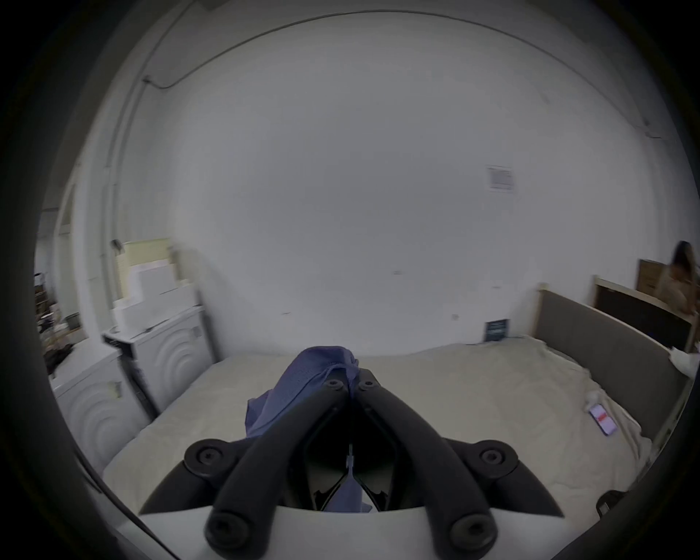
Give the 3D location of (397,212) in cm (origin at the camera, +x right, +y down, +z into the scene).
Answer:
(24.3, -35.1, 100.7)

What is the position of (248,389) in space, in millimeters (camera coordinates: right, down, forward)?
(-496, 528, 836)

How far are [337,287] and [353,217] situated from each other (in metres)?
0.383

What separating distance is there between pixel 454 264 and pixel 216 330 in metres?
1.623

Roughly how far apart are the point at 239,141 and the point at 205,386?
1467 millimetres

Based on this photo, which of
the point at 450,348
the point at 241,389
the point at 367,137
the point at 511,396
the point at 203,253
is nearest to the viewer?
the point at 511,396

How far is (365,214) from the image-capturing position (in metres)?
1.028

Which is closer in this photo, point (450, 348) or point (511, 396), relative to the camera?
point (511, 396)

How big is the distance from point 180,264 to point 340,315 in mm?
1283

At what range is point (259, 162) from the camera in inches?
40.29

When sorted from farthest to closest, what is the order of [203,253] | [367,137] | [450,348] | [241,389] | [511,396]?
[203,253]
[450,348]
[367,137]
[241,389]
[511,396]

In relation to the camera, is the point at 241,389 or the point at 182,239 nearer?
the point at 241,389

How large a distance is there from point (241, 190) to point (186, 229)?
1.863 feet

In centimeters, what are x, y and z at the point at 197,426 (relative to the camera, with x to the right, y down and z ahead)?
(-62.6, 59.8, 54.5)

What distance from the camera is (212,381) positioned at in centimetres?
86.8

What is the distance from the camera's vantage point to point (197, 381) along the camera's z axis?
84.9 cm

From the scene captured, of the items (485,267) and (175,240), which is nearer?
(485,267)

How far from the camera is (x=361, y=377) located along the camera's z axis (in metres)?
0.096

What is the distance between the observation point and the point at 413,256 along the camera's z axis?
1042mm

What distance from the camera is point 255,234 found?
1.111 meters

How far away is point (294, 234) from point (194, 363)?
3.344 feet

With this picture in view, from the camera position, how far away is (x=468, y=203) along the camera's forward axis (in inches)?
37.35

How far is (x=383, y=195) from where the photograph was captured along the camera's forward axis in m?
0.997
